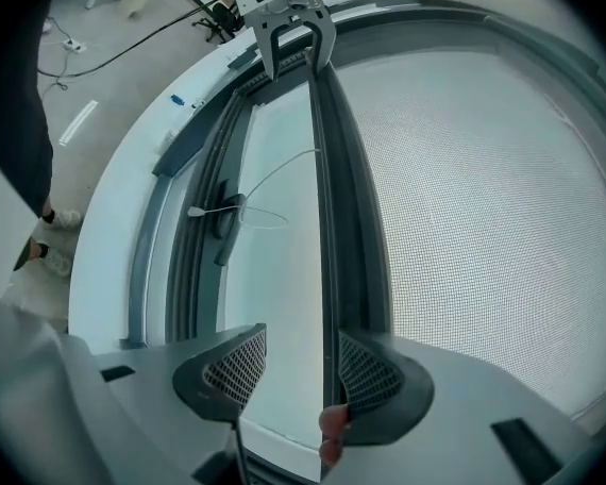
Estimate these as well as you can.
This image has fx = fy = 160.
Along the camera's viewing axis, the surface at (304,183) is 23.7 centimetres out.
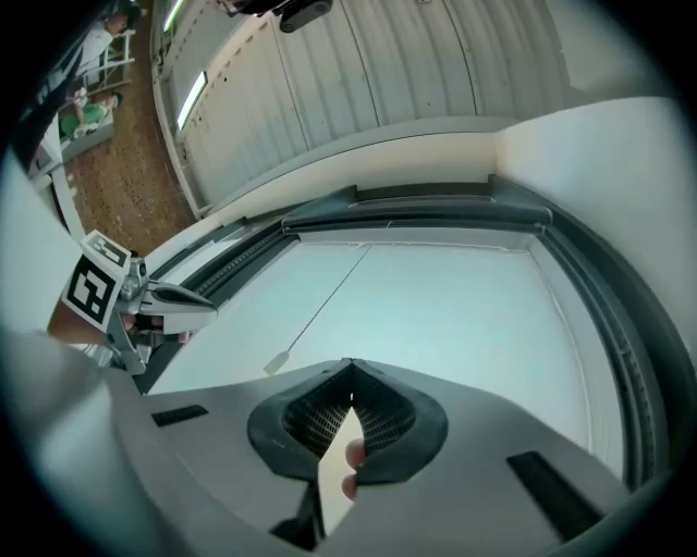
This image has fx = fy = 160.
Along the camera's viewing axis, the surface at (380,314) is 26.8 centimetres out.
